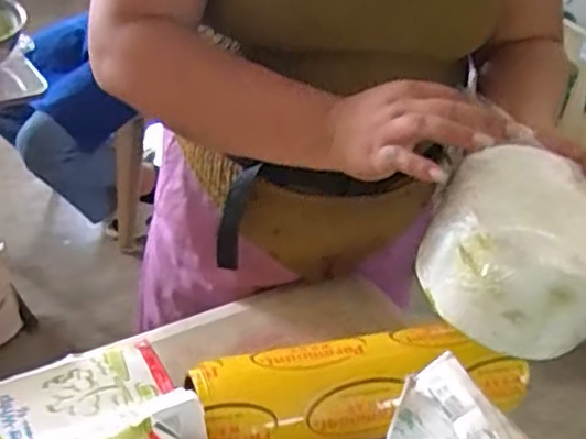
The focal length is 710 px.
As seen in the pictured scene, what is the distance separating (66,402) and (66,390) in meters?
0.011

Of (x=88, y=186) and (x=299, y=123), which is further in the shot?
(x=88, y=186)

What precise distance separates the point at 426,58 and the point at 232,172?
0.228 meters

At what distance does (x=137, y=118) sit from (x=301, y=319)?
1.074 metres

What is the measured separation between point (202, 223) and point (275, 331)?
0.150 m

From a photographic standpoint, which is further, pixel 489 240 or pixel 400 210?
pixel 400 210

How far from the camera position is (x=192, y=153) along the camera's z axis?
79.6cm

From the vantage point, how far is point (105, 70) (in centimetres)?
66.3

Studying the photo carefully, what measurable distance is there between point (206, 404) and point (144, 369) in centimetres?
8.3

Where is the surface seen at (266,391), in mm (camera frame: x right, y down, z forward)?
(-24, 151, 623)

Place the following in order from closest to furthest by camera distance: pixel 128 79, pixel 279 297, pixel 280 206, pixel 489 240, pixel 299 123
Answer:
pixel 489 240, pixel 299 123, pixel 128 79, pixel 280 206, pixel 279 297

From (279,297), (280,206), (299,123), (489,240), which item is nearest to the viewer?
(489,240)

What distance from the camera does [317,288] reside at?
0.860 meters

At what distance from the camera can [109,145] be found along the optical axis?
1782 millimetres

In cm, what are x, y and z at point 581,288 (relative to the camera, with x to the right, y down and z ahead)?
(19.8, 4.8, 50.5)

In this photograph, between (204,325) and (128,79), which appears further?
(204,325)

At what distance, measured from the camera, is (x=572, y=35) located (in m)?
1.458

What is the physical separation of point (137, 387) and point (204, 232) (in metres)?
0.231

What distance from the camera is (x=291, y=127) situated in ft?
2.001

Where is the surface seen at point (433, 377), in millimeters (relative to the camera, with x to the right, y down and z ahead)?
(99, 112, 510)

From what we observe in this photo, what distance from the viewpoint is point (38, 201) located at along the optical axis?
1.998 meters

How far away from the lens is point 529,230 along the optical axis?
51.6 cm

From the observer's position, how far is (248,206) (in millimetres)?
749
